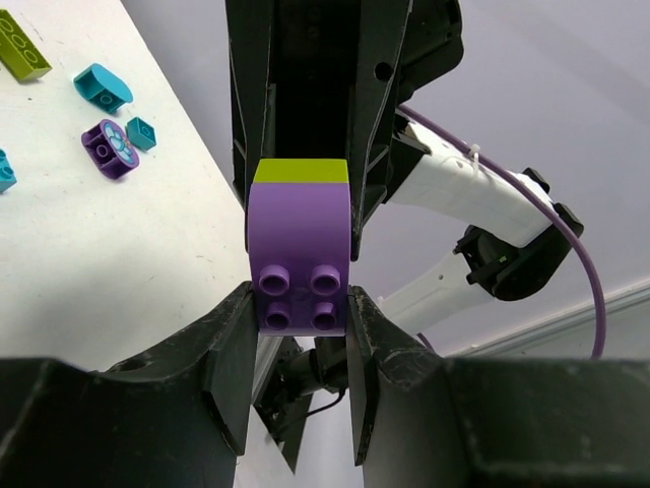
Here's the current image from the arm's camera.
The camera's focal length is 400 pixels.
does pixel (380,38) sit closer to the lens than the purple brick at (299,239) does
A: No
B: Yes
Answer: A
Guess how far pixel (618,187) is from the lens.
A: 168 mm
B: 355 mm
C: 748 mm
Answer: C
Which sits further from the lens, pixel (386,465) or pixel (514,74)?
A: pixel (386,465)
B: pixel (514,74)
Answer: B
Tell me the distance between the camera and pixel (307,64).
A: 111 mm
B: 566 mm
C: 329 mm
D: 191 mm
Answer: D
I want to know how far pixel (380,38) is from the purple brick at (299,239).
A: 101 mm
B: 184 mm
Answer: A
Depth reading at pixel (160,307)?
A: 869 mm
B: 457 mm
Answer: B
Depth to pixel (363,308), please.
A: 73 mm
B: 114 mm
Answer: B
